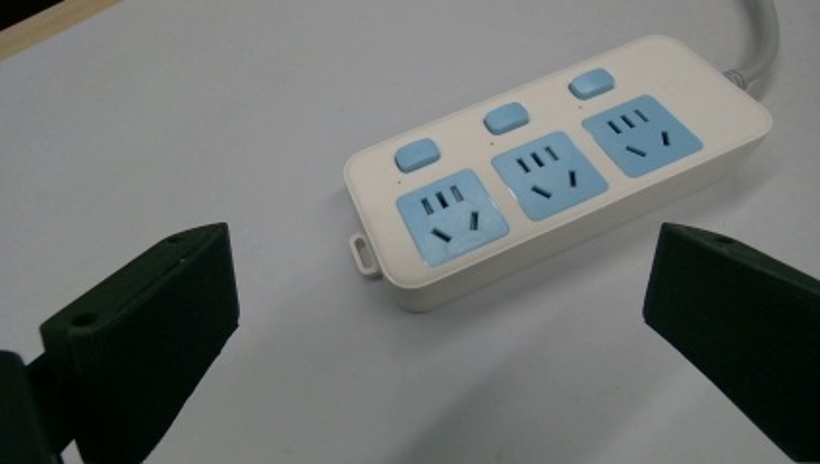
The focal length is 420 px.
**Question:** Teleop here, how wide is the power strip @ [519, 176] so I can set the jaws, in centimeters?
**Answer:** Approximately 7.4 centimetres.

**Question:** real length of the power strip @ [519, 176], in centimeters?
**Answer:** Approximately 17.5 centimetres.

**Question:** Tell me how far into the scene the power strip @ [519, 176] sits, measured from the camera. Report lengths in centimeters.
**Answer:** Approximately 16.6 centimetres.

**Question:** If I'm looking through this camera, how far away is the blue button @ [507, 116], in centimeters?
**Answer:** Approximately 17.9 centimetres.

